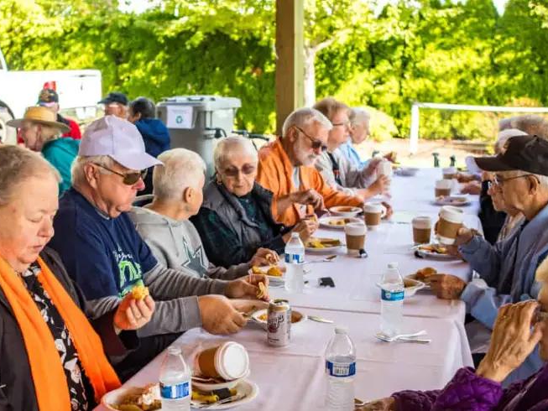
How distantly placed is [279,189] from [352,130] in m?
2.46

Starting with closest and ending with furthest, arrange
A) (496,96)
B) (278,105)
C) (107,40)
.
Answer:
(278,105)
(496,96)
(107,40)

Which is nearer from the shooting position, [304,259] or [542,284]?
[542,284]

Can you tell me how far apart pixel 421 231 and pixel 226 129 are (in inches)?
202

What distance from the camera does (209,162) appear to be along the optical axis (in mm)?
8477

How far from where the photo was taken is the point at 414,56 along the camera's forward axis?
41.5ft

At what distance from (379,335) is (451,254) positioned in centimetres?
135

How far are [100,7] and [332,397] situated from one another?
47.8 feet

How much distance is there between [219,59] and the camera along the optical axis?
13958 mm

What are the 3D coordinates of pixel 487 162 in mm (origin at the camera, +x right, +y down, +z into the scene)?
(944, -191, 3439)

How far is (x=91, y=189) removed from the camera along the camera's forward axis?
287 cm

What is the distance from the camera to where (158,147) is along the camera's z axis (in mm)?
7070

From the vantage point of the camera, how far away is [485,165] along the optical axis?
3.42 m

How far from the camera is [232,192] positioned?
4142mm

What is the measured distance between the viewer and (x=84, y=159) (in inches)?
113

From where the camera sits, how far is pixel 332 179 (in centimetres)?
619

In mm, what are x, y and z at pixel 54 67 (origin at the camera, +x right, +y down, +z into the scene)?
(-4594, -2895, 16246)

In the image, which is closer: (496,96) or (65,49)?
(496,96)

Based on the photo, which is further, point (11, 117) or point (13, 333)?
point (11, 117)

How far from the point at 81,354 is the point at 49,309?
168mm

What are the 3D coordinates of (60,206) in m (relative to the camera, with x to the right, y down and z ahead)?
(-0.77, 0.00, 2.79)

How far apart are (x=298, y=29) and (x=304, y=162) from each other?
1671 millimetres

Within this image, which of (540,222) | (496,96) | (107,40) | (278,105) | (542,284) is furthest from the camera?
(107,40)
